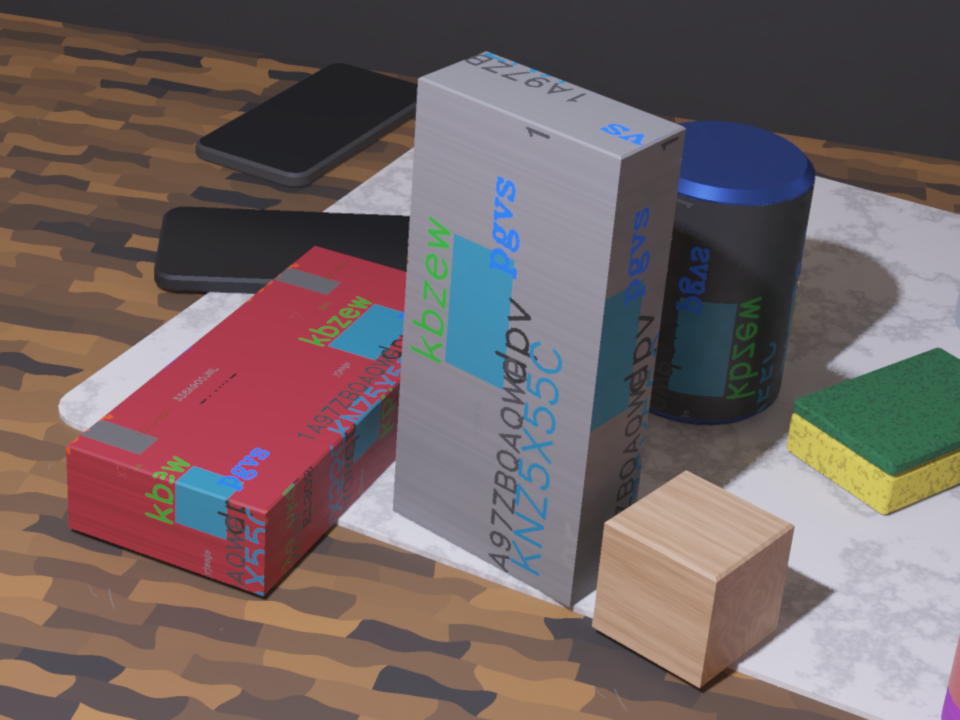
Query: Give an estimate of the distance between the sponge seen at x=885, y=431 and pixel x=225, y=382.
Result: Around 26.3cm.
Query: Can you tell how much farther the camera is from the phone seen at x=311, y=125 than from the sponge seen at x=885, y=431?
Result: Around 26.2cm.
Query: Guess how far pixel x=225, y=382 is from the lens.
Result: Around 80.8cm.
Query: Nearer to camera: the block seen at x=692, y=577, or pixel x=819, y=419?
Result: The block seen at x=692, y=577.
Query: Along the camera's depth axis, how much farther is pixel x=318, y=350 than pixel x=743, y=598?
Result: Around 11.0cm.
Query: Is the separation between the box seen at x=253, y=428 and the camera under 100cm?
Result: Yes.
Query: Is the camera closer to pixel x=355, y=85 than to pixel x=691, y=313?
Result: No.
